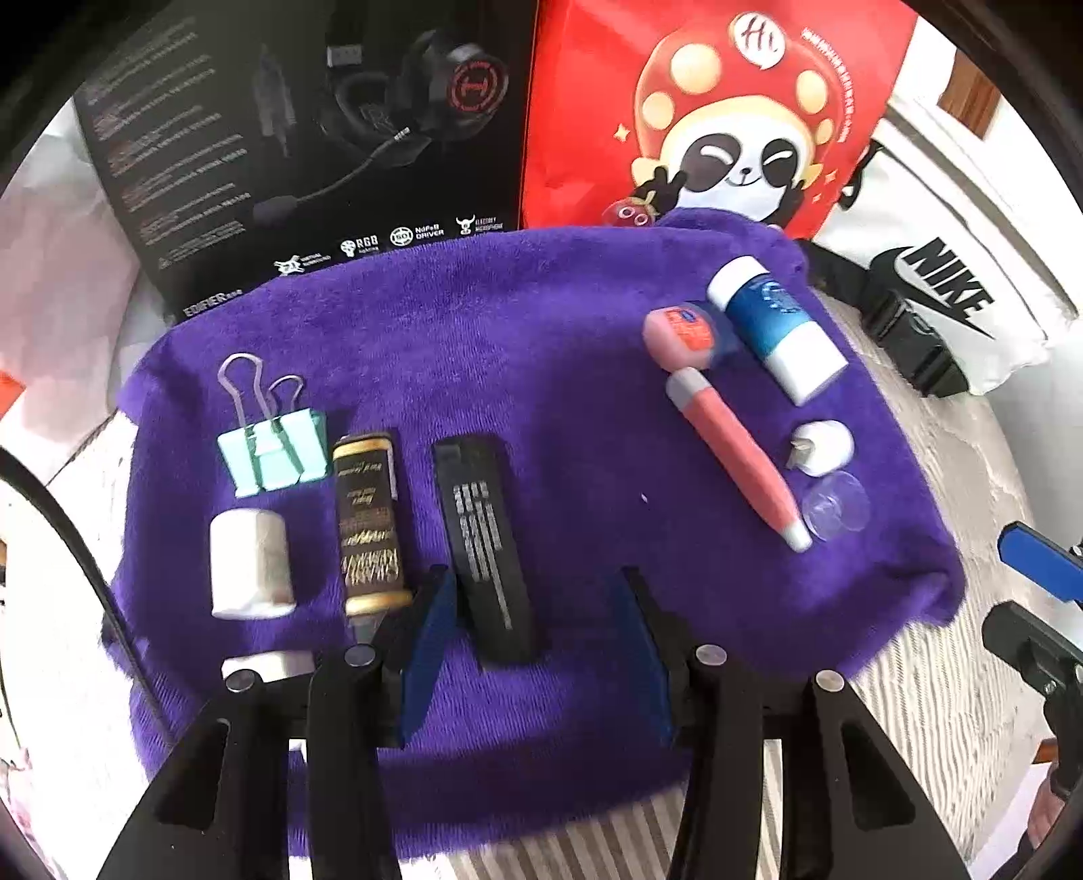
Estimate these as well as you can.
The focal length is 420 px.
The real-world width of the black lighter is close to 2.1 centimetres.
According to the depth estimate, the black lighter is 12.8 centimetres from the camera.
